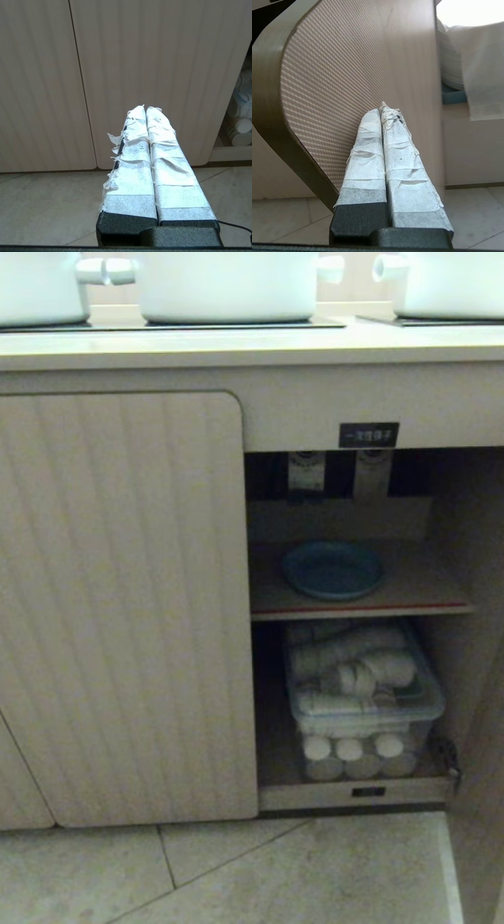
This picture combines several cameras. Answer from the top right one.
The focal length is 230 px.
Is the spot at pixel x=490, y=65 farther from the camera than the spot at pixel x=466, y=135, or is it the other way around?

spot at pixel x=466, y=135

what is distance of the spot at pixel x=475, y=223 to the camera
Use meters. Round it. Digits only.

0.82

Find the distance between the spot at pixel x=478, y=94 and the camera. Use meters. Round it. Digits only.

0.62

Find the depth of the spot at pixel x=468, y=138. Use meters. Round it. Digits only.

0.69

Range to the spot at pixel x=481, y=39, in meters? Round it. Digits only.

0.54

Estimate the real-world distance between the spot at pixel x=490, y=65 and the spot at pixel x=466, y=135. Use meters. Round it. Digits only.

0.21

